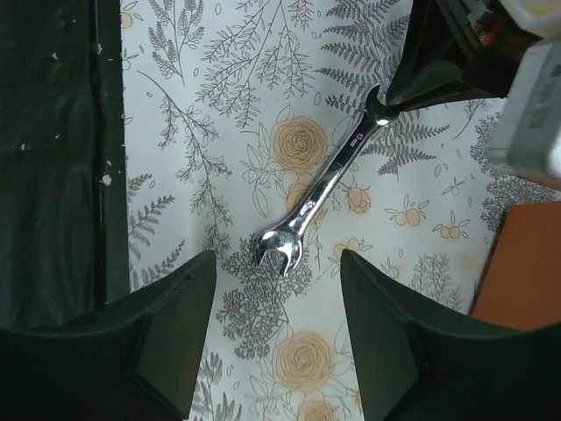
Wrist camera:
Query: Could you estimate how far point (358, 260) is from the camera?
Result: 12.8cm
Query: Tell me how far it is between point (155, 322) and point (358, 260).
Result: 7.7cm
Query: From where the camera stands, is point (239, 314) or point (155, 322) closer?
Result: Point (155, 322)
